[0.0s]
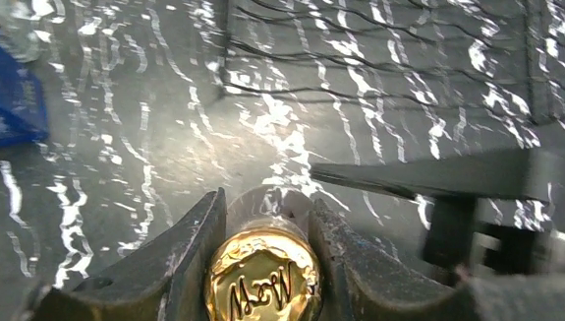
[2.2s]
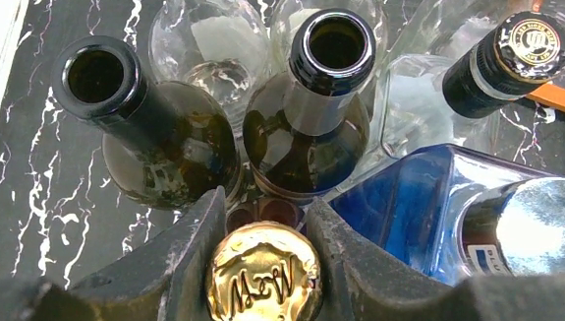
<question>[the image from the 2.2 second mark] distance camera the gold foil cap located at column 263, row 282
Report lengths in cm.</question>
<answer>10.0 cm.</answer>
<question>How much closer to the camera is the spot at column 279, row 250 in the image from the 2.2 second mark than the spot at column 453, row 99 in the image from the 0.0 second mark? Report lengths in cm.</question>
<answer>37.9 cm.</answer>
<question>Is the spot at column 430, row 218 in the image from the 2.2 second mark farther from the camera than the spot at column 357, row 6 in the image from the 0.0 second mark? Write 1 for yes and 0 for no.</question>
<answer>0</answer>
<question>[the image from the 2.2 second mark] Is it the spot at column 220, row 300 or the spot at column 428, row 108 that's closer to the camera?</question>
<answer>The spot at column 220, row 300.</answer>
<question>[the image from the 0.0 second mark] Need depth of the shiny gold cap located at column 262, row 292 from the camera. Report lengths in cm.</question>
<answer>10.0 cm.</answer>
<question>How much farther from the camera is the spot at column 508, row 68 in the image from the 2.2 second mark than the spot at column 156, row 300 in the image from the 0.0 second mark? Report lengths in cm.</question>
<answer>9.0 cm.</answer>
